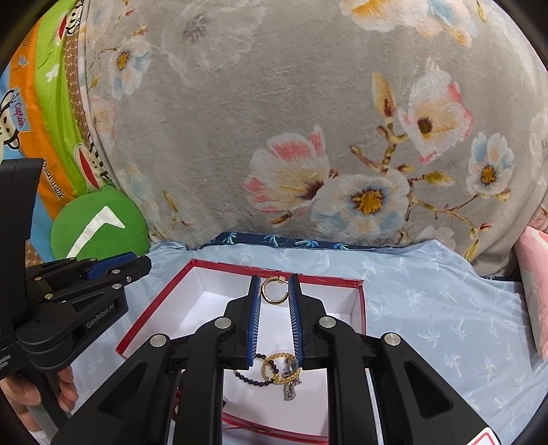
Q: What's the camera's distance to the silver charm located at <277, 373>? Report lengths in millimetres.
A: 269
Q: If you stretched a string from the silver charm located at <277, 373> straight to the spot at <360, 152>, how long would it be? Report lengths in millimetres.
A: 396
Q: Which object lies further away from the lens, the spot at <236, 199> or the spot at <360, 152>?
A: spot at <236, 199>
Q: Depth estimate for the spot at <277, 244>, please. Report lengths in millimetres.
A: 483
Q: Along the viewing direction, how far away is the spot at <360, 196>? Report lengths in millimetres.
A: 403
Q: please estimate depth for the spot at <352, 193>
Report lengths in millimetres.
A: 404
